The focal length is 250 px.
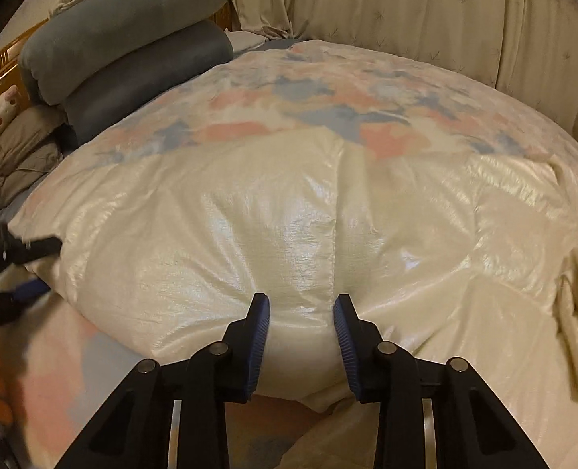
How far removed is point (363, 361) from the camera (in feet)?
0.224

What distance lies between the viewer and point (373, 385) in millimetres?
59

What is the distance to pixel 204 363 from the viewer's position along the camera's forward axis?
0.204 ft

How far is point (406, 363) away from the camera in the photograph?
0.060m

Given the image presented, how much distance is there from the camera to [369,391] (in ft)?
0.191
